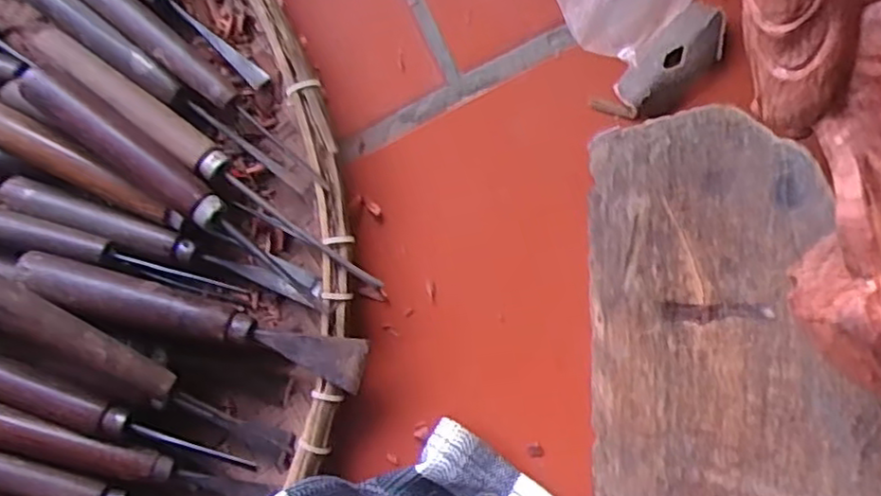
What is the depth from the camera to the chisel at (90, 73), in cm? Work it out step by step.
Edge pixels: (39, 35), (384, 285)
Real span across the view ≈ 20.7 cm
Span in the image = √((384 - 39)² + (285 - 35)²) = 426 px
Focal length ≈ 690 px
Distance = focal length · real span / span in the image = 690 · 20.7 / 426 = 33.5 cm
